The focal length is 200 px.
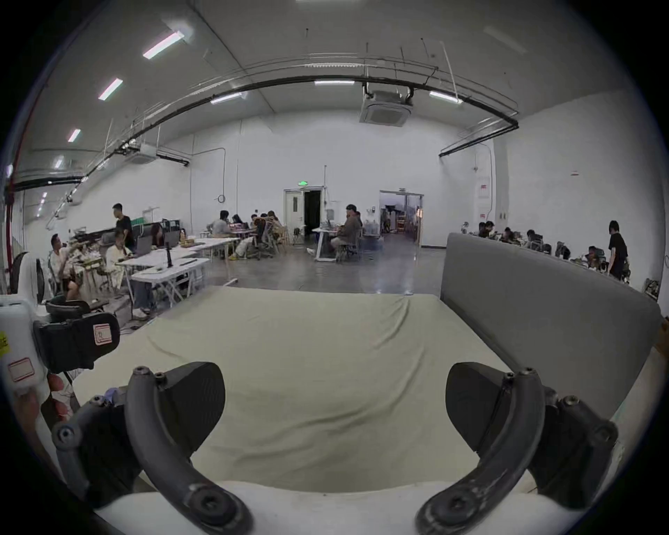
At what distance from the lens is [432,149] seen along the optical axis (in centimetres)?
609.4

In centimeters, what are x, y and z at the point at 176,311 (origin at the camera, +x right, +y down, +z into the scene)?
(-108.7, 29.8, 106.3)

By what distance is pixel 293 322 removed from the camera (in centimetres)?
107.5

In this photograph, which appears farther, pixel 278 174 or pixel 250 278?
pixel 278 174

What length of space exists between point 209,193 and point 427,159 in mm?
8792

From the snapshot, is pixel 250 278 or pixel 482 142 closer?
pixel 250 278

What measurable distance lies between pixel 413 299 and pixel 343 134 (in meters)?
7.00

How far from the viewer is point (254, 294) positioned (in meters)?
1.45

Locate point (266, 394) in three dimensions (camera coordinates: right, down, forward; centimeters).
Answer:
(-23.8, 44.1, 57.4)

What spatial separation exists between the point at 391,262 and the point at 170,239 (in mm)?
4681

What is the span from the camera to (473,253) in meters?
1.01

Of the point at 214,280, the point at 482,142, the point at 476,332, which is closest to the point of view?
the point at 476,332

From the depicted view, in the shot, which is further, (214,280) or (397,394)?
(214,280)

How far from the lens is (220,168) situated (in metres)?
6.61

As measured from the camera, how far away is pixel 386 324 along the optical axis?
1.07 metres

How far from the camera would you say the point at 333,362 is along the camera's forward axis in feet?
2.51

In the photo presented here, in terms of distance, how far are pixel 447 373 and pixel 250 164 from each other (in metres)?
8.27

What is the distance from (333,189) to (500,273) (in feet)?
21.89

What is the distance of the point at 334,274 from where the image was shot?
152.33 inches

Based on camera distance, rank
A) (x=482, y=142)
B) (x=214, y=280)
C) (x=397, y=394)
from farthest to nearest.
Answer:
(x=482, y=142)
(x=214, y=280)
(x=397, y=394)

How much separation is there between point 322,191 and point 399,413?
7070 mm

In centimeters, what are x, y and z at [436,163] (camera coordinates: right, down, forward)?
(387.4, -398.1, 622.3)

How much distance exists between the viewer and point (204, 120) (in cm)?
537.9
